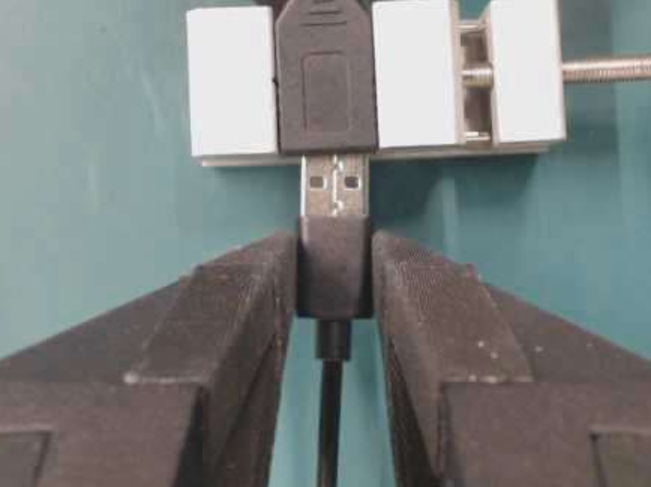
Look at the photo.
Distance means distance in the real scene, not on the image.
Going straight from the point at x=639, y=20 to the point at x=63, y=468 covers 14.9 centimeters.
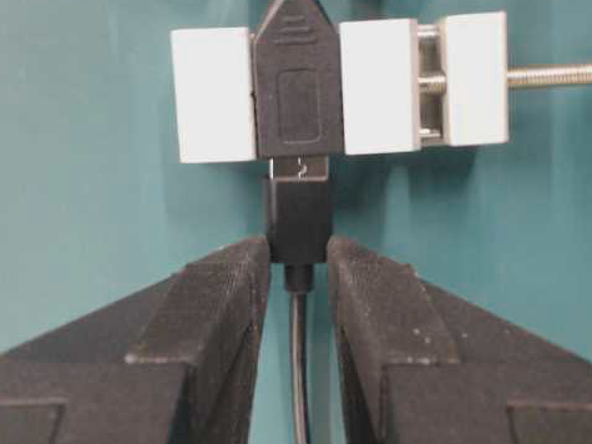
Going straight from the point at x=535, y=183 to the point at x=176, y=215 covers 7.8 centimeters.
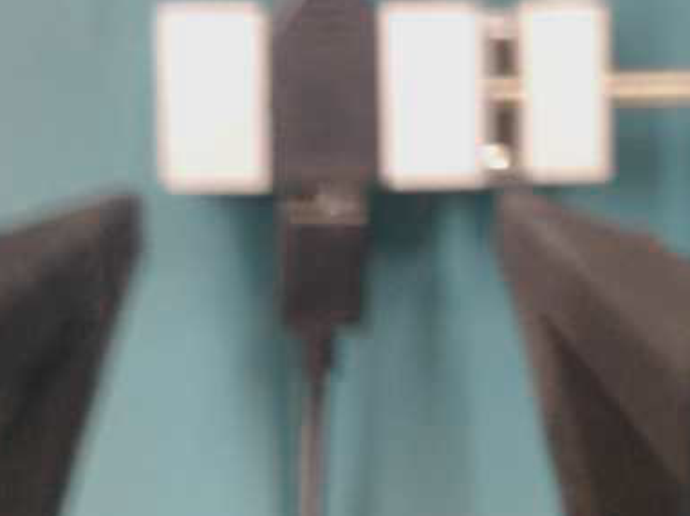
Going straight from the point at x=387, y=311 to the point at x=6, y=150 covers 6.6 centimeters.
